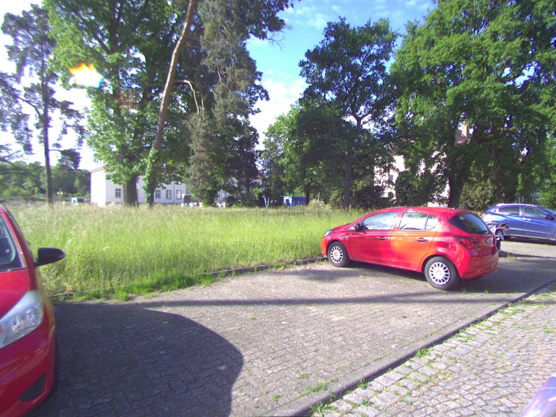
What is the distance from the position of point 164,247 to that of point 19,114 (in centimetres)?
4153

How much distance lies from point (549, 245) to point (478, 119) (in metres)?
20.1

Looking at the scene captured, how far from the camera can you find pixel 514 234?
1419 centimetres

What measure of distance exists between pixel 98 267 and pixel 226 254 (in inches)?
105

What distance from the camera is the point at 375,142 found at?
91.1 ft

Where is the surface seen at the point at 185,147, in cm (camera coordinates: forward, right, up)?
(2776, -742, 472)

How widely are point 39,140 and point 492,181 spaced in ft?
190

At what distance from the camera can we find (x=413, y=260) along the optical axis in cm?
678

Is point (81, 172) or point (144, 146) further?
point (81, 172)

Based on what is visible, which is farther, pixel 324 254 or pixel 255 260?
pixel 324 254

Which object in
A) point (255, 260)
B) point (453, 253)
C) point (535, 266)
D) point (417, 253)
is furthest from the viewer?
point (535, 266)

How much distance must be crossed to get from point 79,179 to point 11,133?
26.3ft

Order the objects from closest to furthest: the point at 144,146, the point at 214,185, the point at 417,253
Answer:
the point at 417,253, the point at 144,146, the point at 214,185

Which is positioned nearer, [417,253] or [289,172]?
[417,253]

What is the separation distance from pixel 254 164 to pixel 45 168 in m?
27.3

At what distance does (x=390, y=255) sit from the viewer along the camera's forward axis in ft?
23.5

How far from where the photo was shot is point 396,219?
717 centimetres

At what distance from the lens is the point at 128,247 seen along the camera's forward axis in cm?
688

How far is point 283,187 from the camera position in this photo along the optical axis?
5396 centimetres

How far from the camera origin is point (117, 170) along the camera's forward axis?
25.5 m

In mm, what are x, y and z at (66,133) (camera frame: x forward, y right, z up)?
(39951, -24122, 8216)

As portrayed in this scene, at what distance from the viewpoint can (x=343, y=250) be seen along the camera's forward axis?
8118 millimetres

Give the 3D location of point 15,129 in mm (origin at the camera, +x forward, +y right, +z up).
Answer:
(37761, -28207, 8200)
